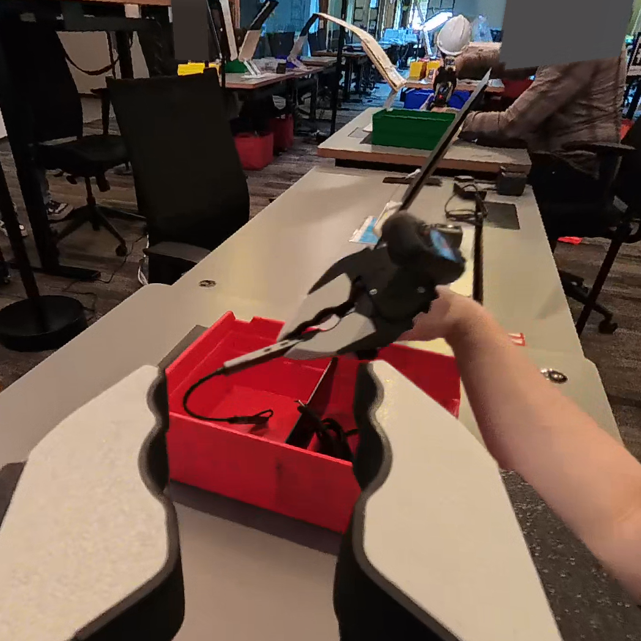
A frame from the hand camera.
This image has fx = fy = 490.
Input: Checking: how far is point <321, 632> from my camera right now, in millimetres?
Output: 361 millimetres from the camera.
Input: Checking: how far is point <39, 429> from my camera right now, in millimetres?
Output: 537 millimetres from the camera.
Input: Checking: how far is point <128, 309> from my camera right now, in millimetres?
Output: 820 millimetres from the camera.
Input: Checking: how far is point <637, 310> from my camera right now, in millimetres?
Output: 2692 millimetres from the camera.
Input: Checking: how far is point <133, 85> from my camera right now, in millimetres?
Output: 1389 millimetres from the camera.
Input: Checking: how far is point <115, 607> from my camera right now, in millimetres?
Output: 58 millimetres from the camera.
